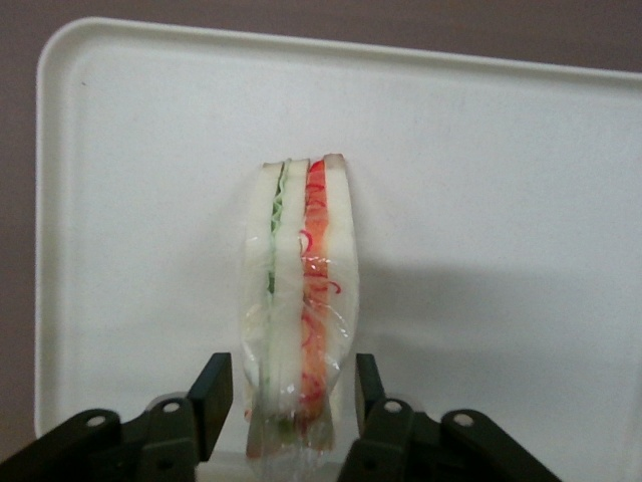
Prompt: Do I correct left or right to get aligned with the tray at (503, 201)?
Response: Should be right.

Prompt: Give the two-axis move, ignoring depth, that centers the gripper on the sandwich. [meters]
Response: Jog 0.004 meters to the right and 0.036 meters up.

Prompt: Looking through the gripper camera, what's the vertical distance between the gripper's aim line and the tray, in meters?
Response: 0.067 meters up.

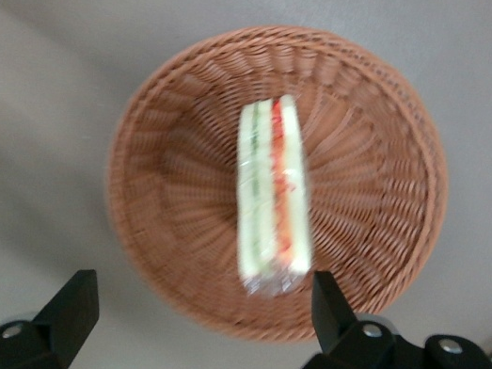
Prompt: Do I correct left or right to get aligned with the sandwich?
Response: Should be right.

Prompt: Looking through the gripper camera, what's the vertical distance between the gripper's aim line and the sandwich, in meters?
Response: 0.006 meters up.

